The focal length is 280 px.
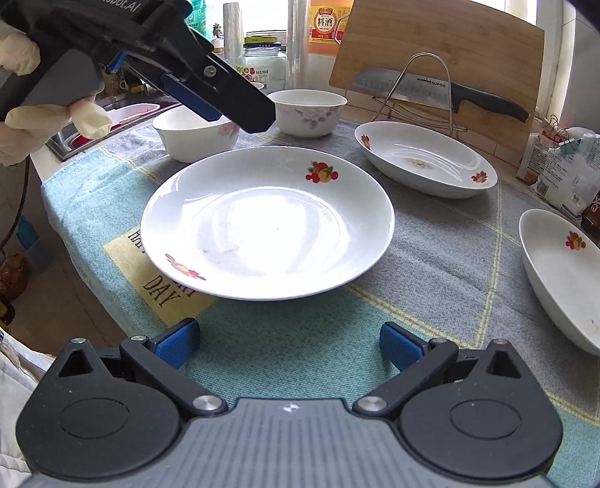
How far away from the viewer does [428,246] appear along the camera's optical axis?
20.5 centimetres

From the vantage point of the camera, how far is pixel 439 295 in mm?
172

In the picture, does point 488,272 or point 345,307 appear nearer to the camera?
point 345,307

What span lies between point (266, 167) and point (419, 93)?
29.4 cm

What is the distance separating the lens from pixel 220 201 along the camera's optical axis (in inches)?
9.14

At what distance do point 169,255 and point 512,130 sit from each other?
0.462 meters

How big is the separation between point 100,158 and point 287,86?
0.398 m

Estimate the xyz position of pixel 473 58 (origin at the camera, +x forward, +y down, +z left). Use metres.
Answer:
(0.281, -0.308, -0.283)

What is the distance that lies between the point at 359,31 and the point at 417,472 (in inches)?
21.88

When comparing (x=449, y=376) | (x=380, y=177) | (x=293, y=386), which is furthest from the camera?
(x=380, y=177)

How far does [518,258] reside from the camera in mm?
199

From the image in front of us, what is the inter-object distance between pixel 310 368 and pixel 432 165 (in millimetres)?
293

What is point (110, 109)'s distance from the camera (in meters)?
0.798

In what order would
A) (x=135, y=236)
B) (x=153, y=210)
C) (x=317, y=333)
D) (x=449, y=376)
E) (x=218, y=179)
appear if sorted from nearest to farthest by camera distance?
(x=449, y=376) < (x=317, y=333) < (x=153, y=210) < (x=135, y=236) < (x=218, y=179)

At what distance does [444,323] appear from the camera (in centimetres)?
15.6

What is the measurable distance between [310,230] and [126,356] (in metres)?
0.160

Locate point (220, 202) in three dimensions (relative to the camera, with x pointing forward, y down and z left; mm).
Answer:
(231, -46, 61)

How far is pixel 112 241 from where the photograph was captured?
0.202 m

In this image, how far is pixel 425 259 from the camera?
7.71 inches

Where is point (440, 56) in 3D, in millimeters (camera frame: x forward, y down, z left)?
(309, -316, -237)

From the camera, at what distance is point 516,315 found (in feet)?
0.512

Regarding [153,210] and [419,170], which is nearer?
[153,210]

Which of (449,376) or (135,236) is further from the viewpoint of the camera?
(135,236)
